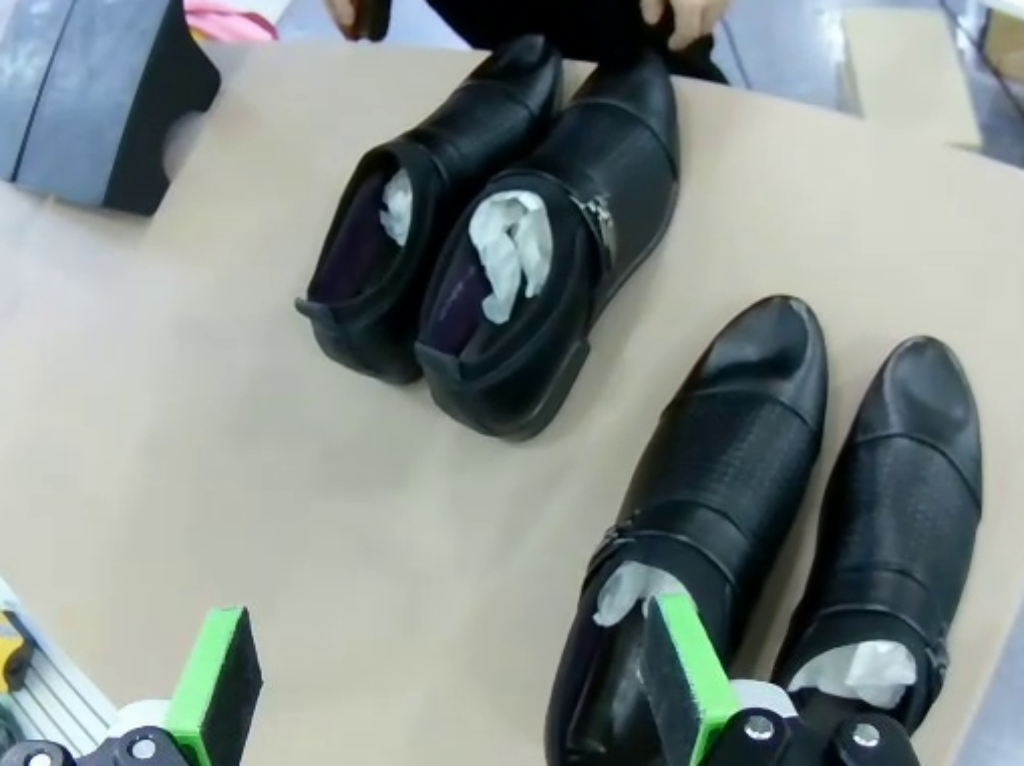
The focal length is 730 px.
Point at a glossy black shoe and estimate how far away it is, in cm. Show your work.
Location: (602, 173)
Opposite edges: (482, 192), (625, 279)
Span in pixels = √((625 − 482)² + (279 − 192)²) = 167 px
Actual span ≈ 9.0 cm
Depth = focal length × actual span ÷ span in pixels = 730 × 9.0 ÷ 167 = 39.3 cm
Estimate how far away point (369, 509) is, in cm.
46.0
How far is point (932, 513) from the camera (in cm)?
27.0
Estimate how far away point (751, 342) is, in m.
0.354
